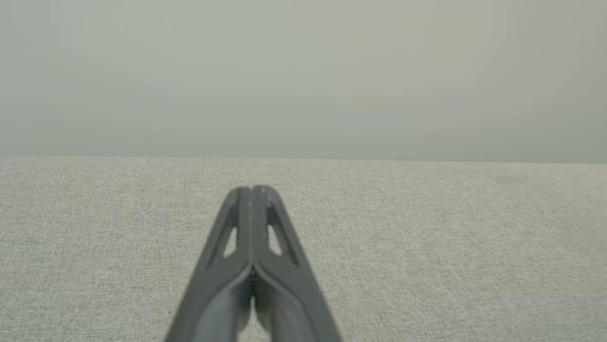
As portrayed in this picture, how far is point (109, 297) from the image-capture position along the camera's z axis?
25.8cm

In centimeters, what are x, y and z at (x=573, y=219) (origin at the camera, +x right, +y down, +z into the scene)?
(24.4, 4.4, 43.5)

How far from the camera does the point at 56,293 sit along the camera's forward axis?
253 millimetres

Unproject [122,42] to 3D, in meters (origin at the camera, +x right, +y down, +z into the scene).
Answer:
(-0.258, -0.186, 0.591)

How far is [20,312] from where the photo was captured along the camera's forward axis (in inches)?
9.33

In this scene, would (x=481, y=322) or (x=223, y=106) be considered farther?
(x=223, y=106)

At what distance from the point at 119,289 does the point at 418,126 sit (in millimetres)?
596

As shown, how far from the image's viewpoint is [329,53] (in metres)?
0.660

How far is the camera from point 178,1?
0.577 metres

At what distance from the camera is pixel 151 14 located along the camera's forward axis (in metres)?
0.580

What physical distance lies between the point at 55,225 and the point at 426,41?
1.883ft

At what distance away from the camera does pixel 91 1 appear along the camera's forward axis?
21.79 inches

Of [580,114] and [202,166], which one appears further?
[580,114]

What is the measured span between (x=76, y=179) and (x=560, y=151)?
80.7cm

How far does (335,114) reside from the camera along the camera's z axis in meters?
0.715

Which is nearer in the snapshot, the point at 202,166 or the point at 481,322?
the point at 481,322

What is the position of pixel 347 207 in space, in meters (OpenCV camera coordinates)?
(0.037, 0.031, 0.391)

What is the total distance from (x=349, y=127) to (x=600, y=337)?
1.573 ft

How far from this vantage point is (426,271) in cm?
33.0

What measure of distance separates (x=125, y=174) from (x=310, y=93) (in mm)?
364

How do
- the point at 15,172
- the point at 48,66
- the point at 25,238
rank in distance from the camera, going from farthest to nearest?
the point at 48,66 → the point at 15,172 → the point at 25,238

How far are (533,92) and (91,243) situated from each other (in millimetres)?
722

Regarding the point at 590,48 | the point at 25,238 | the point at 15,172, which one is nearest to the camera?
the point at 25,238
